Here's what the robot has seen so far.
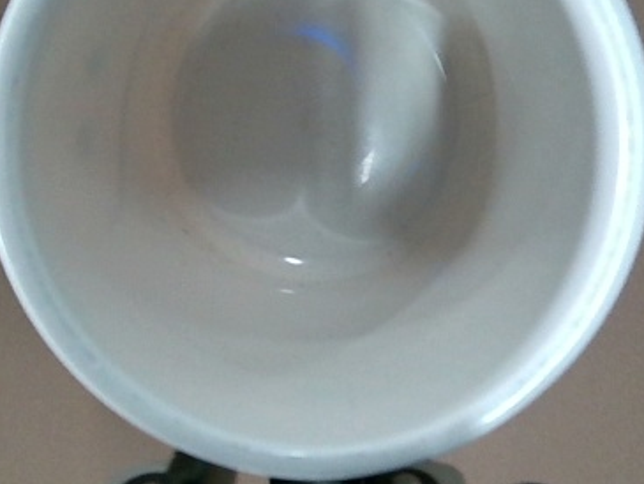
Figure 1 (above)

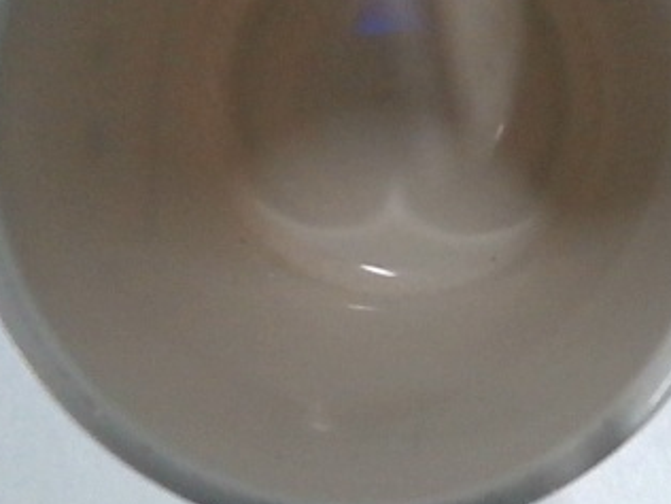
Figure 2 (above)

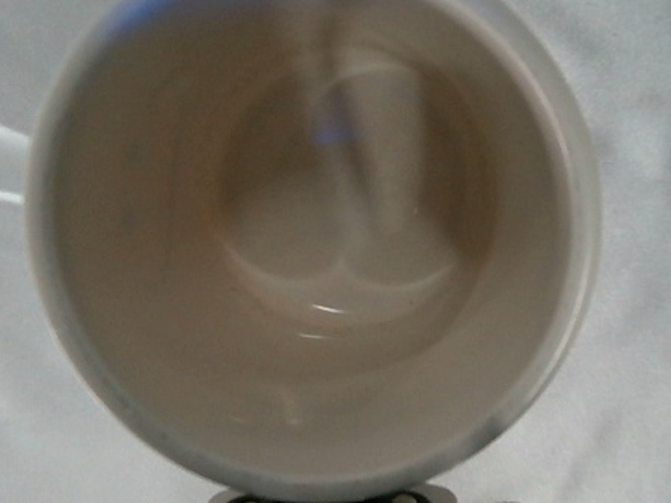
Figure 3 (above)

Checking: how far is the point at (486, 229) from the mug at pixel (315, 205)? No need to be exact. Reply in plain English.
approx 5 centimetres
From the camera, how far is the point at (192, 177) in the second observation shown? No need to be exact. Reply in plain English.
About 16 centimetres.
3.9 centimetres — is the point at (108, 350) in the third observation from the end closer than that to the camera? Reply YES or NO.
NO
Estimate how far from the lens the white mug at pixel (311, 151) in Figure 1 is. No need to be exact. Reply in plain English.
Roughly 18 centimetres.
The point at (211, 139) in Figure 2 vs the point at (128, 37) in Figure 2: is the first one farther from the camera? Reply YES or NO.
YES
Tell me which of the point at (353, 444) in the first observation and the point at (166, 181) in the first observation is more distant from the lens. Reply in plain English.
The point at (166, 181) in the first observation lies farther out.
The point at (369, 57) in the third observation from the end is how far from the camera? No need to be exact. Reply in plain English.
Estimated at 17 centimetres.
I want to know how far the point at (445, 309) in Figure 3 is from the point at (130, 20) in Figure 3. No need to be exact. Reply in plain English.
Around 11 centimetres, point to point.
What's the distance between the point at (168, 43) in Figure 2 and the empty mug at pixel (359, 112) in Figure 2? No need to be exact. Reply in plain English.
5 centimetres
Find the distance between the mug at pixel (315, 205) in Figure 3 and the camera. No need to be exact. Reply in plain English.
About 17 centimetres from the camera.
